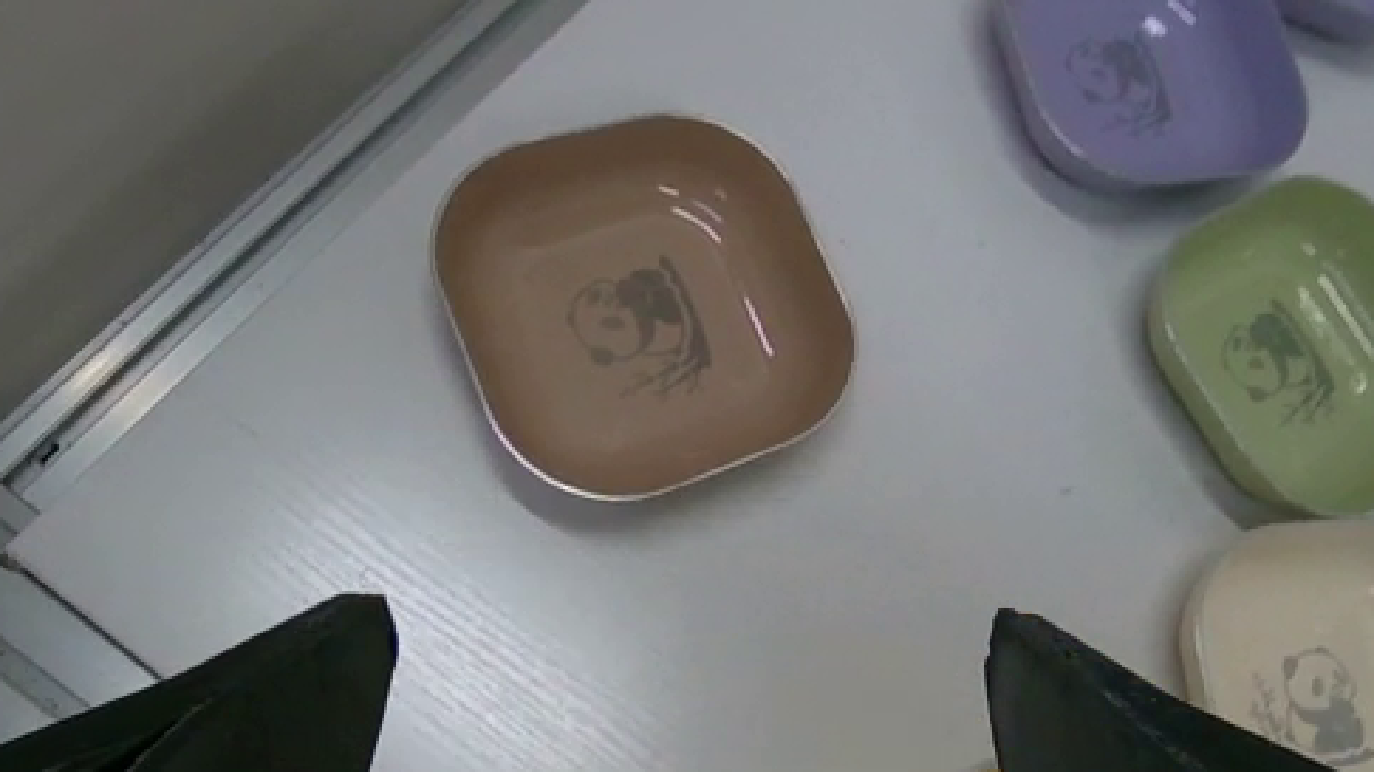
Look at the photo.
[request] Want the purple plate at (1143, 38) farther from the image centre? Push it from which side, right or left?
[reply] left
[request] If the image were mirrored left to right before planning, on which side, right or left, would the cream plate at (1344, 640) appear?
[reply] left
